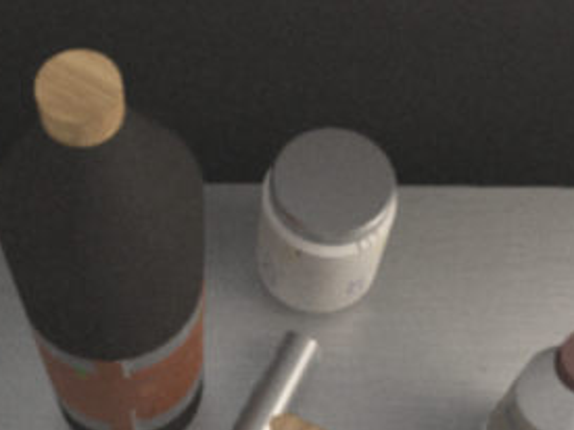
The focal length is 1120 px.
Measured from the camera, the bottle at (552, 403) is 559 mm away.
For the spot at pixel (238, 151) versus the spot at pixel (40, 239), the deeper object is the spot at pixel (238, 151).
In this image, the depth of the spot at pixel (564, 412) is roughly 558 mm.
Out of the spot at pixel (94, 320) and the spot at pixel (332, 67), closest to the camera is the spot at pixel (94, 320).
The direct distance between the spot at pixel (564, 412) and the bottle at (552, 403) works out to 7 mm.
